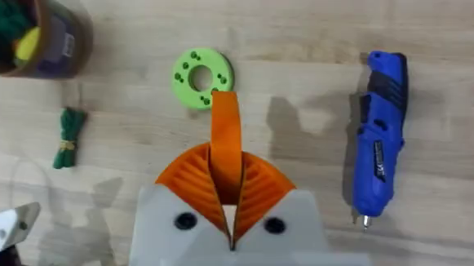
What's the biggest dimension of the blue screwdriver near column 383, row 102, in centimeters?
About 19.8 cm
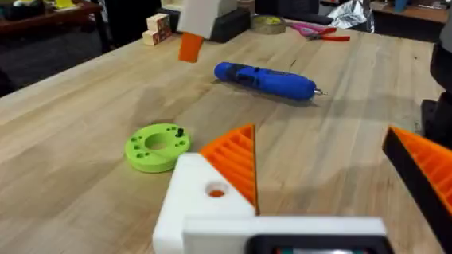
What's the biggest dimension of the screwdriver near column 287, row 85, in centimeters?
About 22.5 cm
